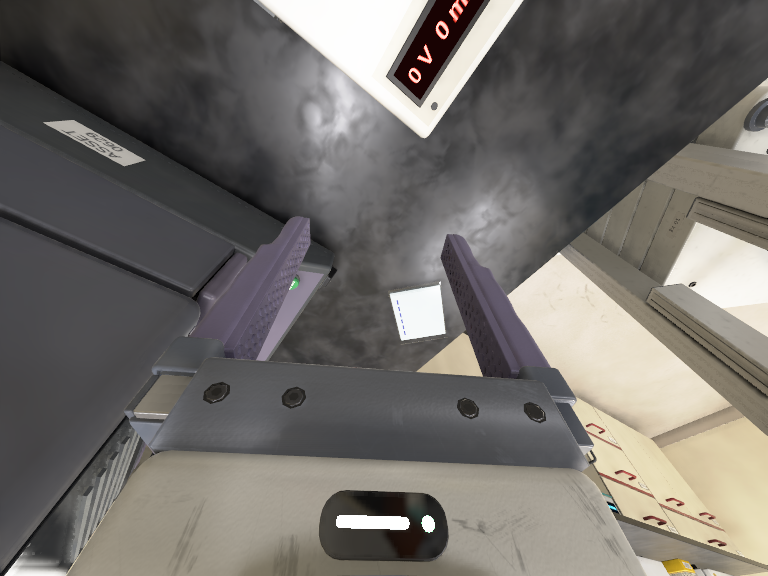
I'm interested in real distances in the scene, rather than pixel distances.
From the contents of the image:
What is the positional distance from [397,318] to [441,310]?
0.066m

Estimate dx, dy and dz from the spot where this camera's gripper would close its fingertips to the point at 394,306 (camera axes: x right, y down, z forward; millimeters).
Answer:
(19, 57, 230)

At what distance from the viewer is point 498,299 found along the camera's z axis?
0.112 m

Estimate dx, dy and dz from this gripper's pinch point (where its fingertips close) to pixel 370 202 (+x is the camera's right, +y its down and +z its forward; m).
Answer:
(-0.012, -0.069, 0.149)

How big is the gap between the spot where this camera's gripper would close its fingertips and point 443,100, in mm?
147

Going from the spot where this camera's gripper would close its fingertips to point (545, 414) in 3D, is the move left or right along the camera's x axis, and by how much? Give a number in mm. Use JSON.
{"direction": "right", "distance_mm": 39}

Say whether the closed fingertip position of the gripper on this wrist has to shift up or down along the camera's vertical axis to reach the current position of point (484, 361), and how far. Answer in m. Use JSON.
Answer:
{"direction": "down", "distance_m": 0.057}

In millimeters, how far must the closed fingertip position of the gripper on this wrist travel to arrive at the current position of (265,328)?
90

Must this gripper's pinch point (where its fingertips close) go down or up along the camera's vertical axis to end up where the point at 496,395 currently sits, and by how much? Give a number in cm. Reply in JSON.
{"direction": "down", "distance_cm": 5.5}

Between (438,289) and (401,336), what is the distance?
4.06 inches

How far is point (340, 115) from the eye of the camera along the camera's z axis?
0.869ft

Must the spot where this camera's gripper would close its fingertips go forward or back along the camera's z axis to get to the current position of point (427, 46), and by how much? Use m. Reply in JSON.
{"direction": "forward", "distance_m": 0.030}

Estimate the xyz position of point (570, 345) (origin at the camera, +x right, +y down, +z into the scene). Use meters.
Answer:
(1.173, 0.362, 1.713)

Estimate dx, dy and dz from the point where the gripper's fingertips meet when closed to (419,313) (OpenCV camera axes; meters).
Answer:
(0.056, 0.068, 0.238)

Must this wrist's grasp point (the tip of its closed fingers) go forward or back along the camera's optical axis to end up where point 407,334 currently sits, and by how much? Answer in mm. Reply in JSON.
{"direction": "forward", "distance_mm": 263}

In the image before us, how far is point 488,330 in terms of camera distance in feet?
0.327

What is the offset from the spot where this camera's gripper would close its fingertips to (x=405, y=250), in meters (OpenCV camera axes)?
(0.031, -0.018, 0.185)

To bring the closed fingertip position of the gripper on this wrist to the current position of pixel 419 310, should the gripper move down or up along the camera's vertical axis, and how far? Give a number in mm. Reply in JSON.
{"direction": "down", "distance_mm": 63}

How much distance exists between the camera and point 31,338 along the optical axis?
0.404 feet

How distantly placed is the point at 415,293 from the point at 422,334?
0.270 feet
